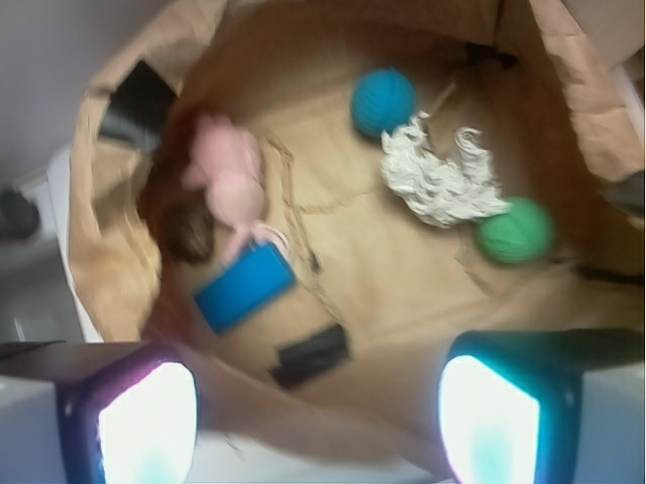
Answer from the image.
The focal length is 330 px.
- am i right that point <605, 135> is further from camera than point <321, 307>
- no
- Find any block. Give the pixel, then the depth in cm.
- <245, 285>, 19.7 cm
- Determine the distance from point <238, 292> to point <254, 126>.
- 10.6 cm
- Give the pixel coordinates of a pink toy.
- <228, 174>
